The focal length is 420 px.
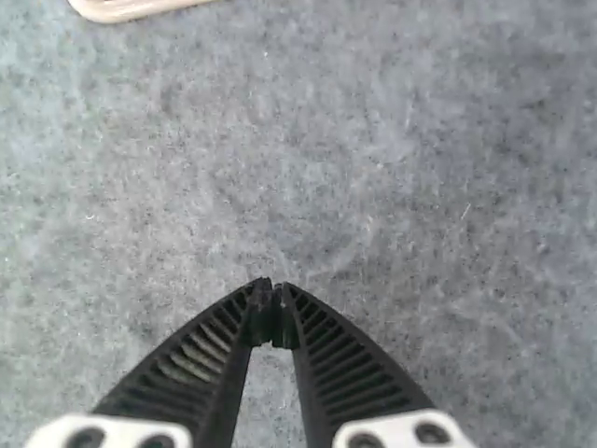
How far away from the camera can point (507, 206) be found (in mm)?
140

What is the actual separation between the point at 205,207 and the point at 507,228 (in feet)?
0.34

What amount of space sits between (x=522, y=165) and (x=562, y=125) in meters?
0.02

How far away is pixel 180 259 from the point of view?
0.15 m

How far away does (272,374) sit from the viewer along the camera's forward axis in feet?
0.46

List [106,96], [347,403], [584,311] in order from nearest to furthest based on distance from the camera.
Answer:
1. [347,403]
2. [584,311]
3. [106,96]

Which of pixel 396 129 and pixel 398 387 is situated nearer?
pixel 398 387

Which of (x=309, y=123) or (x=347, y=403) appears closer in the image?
(x=347, y=403)

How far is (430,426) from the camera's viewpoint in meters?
0.07

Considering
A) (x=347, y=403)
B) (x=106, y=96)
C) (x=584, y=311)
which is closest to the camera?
(x=347, y=403)

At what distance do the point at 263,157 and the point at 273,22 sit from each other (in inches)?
1.99

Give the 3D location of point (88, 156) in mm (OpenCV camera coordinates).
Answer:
(-79, -25, 153)

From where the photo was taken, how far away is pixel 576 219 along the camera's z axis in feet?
0.45

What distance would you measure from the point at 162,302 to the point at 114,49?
0.314ft

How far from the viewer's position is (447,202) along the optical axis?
0.465 feet

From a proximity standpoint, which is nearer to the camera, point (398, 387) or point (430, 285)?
point (398, 387)

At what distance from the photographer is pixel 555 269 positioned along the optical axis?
0.449 feet

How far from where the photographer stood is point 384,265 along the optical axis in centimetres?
14.1

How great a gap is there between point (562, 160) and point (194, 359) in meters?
0.13

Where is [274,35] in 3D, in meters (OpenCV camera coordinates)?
(-0.012, -0.069, 0.154)

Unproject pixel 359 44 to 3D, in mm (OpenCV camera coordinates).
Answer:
(19, -65, 151)

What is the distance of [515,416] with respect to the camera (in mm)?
132

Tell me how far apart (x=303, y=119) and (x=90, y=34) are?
3.47 inches
